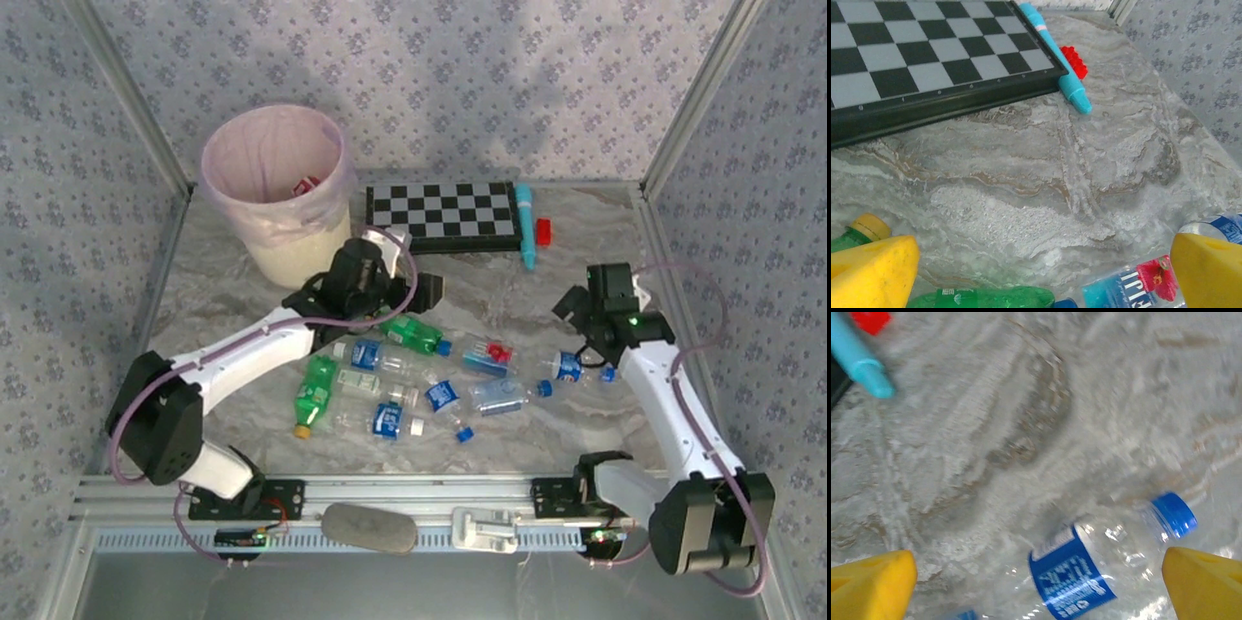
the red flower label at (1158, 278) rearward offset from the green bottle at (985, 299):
5.8 cm.
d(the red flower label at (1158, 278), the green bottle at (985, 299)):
17.3 cm.
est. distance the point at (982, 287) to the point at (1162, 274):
18.3 cm.
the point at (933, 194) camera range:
27.2 cm.
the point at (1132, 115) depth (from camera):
46.0 cm.
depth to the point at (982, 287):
24.3 cm.
